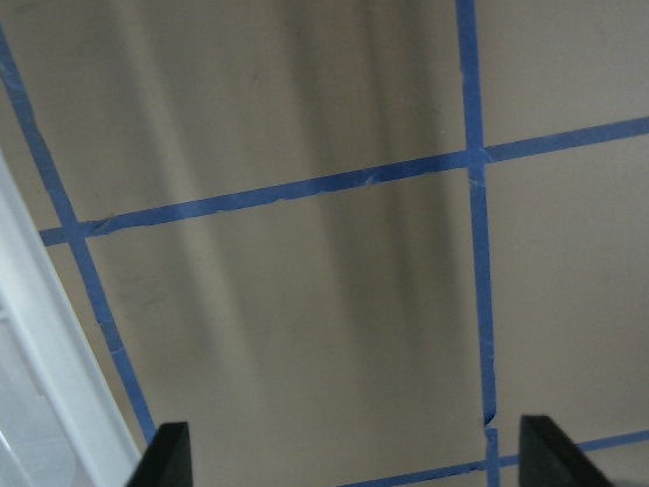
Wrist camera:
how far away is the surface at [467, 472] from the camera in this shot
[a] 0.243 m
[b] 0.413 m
[b]

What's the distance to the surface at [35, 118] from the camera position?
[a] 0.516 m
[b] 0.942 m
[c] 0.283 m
[c]

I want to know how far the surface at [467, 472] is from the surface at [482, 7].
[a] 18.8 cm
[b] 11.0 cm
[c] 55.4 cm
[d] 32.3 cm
[d]

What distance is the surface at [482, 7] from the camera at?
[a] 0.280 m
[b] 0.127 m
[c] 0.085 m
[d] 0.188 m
[a]

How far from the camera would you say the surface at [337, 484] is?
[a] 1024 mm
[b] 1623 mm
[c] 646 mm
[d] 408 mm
[d]

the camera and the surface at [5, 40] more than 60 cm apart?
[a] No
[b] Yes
[a]

